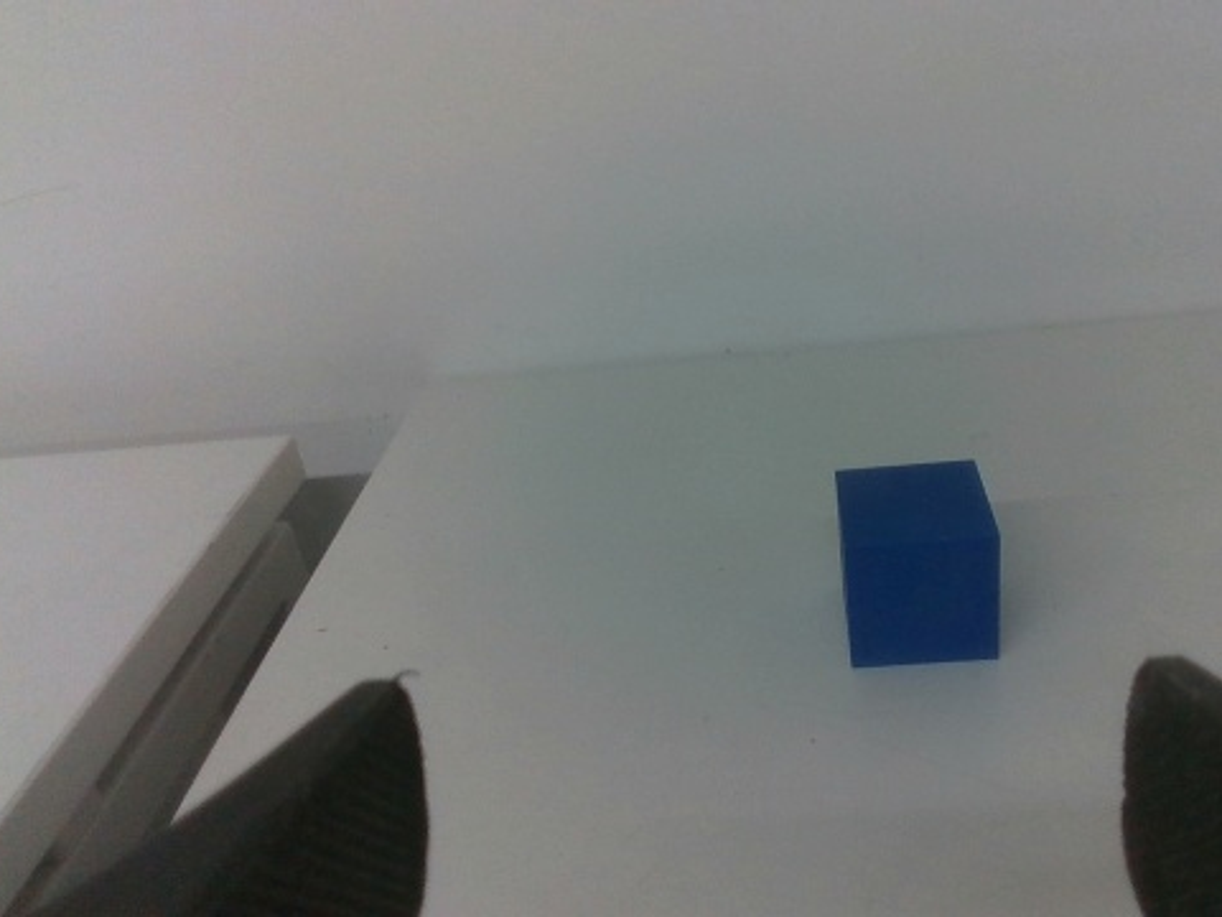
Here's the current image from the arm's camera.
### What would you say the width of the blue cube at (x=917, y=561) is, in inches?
Something like 2.0 inches.

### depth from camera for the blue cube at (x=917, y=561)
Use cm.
Depth: 37.3 centimetres.

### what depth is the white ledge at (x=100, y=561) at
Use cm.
52.1 centimetres or so.

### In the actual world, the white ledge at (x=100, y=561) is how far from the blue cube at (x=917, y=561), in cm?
Best guess: 37.7 centimetres.

